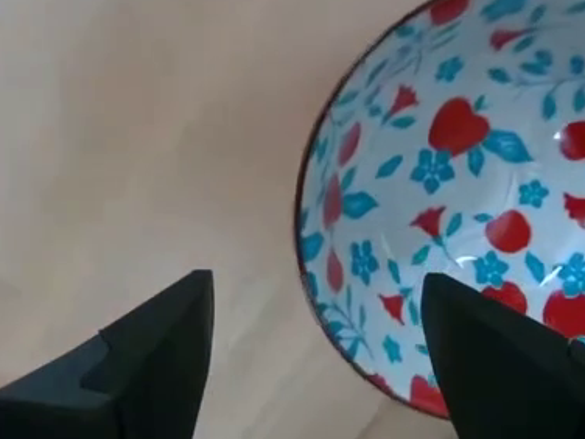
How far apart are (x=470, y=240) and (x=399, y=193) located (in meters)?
0.033

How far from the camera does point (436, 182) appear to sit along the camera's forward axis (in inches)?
7.24

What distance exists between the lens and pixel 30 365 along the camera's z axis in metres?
0.197

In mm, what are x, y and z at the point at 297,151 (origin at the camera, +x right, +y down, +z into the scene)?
(2, -25, 189)

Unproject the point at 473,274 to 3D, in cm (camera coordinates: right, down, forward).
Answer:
(6.7, 2.0, 18.7)

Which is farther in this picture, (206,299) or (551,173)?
(551,173)

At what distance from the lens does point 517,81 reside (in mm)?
165

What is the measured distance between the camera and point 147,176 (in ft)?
0.612

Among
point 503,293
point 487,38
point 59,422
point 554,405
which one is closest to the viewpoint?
point 59,422

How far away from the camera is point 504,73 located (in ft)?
0.537

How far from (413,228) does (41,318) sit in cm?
14.6

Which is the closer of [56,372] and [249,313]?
[56,372]

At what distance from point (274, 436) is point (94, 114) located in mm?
148

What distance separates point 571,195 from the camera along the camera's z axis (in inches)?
6.90

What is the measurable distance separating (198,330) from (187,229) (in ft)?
0.349

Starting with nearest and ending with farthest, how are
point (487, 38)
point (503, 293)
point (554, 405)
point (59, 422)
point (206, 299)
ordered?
1. point (59, 422)
2. point (554, 405)
3. point (206, 299)
4. point (487, 38)
5. point (503, 293)

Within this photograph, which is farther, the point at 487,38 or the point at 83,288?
the point at 83,288

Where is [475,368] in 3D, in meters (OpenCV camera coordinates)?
(0.030, 0.025, 0.085)

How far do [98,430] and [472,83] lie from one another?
0.508 ft

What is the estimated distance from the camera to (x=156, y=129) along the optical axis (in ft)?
0.602

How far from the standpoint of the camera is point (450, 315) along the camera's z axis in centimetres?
9.3

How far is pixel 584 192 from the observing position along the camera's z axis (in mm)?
173

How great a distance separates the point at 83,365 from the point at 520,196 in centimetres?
16.3
